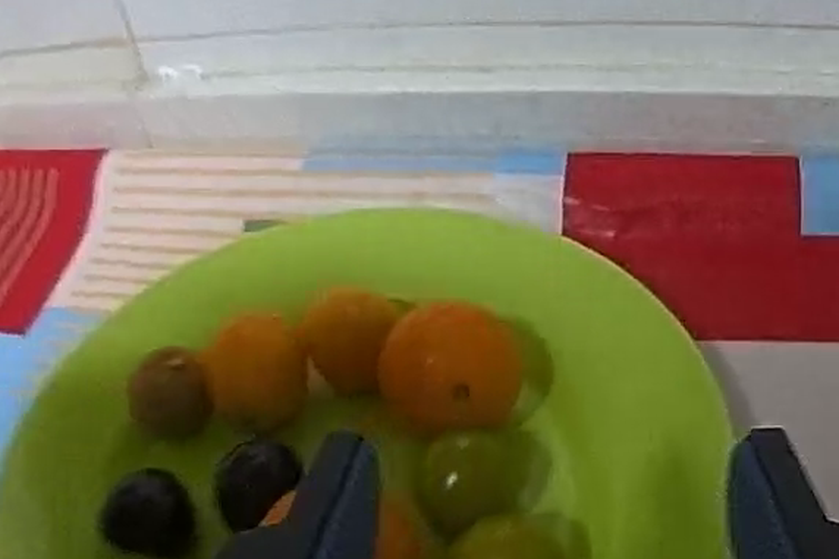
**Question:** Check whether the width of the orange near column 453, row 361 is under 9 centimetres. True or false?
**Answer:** True.

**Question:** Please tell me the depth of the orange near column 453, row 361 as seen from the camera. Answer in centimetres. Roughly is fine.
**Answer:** 24

